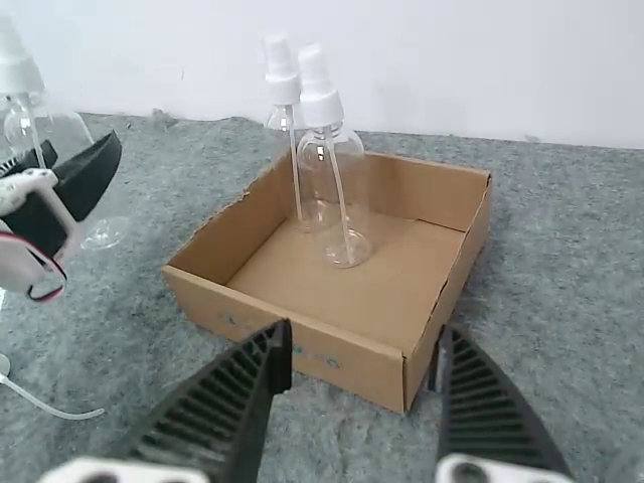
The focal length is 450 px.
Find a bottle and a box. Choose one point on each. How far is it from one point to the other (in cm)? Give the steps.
Bottle: at (332, 161), depth ~ 34.7 cm
Box: at (367, 321), depth ~ 36.4 cm
Difference in the image plane ~ 12.9 cm
Depth difference = 36.4 - 34.7 = 1.7 cm
Straight-line distance = sqrt(difference in the image plane**2 + depth difference**2) = sqrt(12.9**2 + 1.7**2) = 13.0 cm
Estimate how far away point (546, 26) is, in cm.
45.1
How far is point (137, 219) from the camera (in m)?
0.497
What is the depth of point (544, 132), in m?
0.527
